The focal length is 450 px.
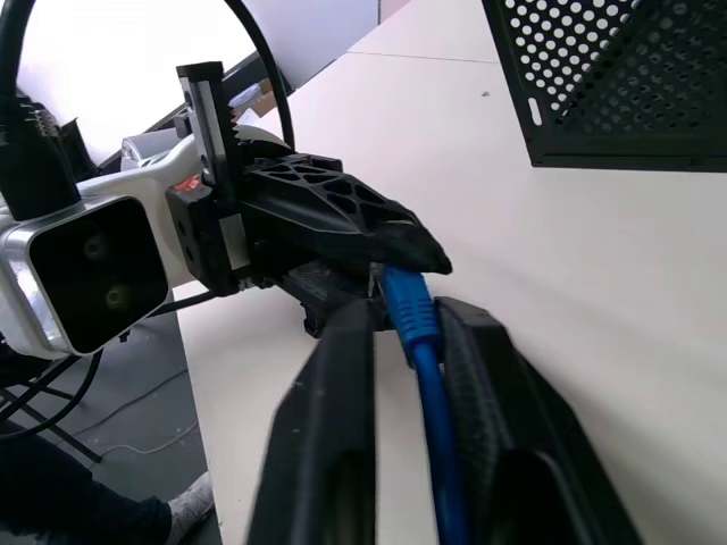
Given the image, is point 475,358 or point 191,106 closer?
point 475,358

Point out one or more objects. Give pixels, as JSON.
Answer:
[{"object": "blue ethernet cable", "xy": [425, 386]}]

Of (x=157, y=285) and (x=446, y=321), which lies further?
(x=157, y=285)

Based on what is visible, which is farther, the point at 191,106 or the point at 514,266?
the point at 514,266

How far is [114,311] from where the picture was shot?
5.57 inches

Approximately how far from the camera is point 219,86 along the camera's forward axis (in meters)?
0.135

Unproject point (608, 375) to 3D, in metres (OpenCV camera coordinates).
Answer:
(0.103, 0.042, 0.182)

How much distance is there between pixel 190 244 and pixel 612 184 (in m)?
0.222

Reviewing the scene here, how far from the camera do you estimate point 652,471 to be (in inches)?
6.12

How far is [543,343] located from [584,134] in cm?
12.6

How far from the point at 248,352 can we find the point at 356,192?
0.189 metres

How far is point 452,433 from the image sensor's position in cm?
7.4

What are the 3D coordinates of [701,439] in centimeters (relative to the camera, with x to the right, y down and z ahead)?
(12.0, 5.8, 15.5)

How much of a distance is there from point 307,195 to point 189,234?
1.91 inches

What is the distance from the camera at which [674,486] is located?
150mm

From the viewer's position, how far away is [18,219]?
0.130 meters

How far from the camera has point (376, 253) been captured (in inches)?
4.38

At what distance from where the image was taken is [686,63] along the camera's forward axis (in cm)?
19.8
